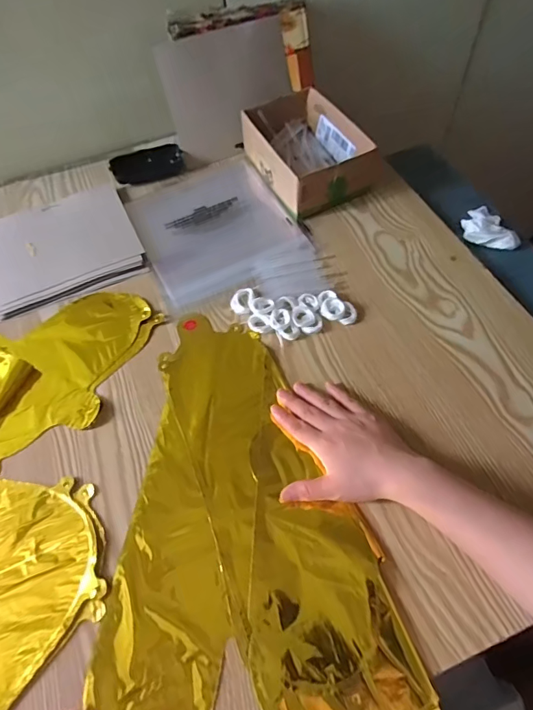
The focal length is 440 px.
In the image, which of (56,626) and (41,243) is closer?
(56,626)

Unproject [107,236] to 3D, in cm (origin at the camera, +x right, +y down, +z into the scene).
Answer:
(-22.9, -17.1, 62.6)

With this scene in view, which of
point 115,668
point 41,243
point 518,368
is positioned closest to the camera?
point 115,668

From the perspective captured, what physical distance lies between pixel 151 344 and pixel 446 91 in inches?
32.95

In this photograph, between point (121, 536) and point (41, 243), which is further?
point (41, 243)

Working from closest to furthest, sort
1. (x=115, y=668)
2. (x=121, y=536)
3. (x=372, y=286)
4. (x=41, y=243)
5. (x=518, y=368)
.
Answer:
1. (x=115, y=668)
2. (x=121, y=536)
3. (x=518, y=368)
4. (x=372, y=286)
5. (x=41, y=243)

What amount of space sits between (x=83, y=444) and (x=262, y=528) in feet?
0.698

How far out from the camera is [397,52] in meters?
0.853

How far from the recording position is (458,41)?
0.831 m

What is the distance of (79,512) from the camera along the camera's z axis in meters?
0.424

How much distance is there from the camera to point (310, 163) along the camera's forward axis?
650 millimetres

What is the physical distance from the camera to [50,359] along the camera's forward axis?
526 millimetres

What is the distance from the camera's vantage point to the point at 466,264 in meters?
0.560

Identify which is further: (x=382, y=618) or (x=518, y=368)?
(x=518, y=368)

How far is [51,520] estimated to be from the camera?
1.383 ft

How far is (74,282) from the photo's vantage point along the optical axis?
0.592 m

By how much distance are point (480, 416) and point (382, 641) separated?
23.6cm

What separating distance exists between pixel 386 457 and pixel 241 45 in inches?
25.14

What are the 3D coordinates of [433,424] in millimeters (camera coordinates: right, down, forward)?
(173, 72, 452)

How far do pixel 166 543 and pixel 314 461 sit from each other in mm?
161

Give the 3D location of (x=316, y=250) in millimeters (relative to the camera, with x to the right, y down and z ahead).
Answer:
(68, -143, 594)

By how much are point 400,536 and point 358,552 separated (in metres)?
0.043

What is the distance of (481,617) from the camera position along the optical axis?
36.2cm
